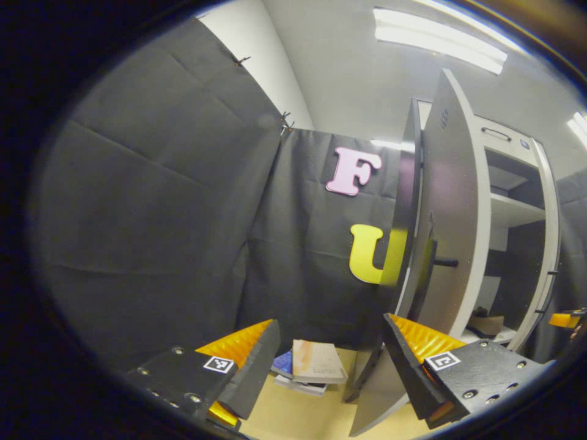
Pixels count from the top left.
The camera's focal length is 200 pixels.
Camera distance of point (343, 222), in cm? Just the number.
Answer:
102.5
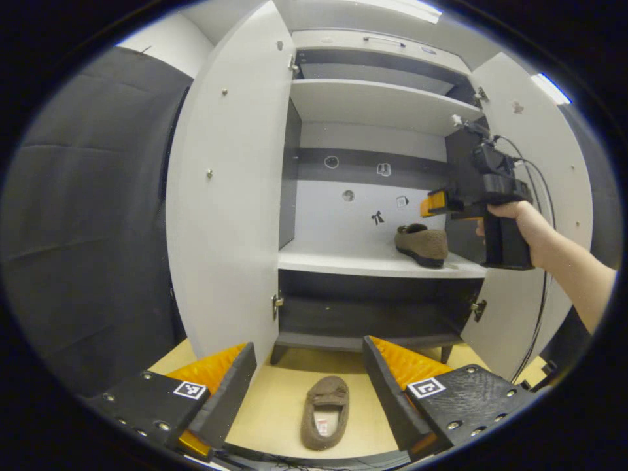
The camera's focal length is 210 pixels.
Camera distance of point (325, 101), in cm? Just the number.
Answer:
44.2
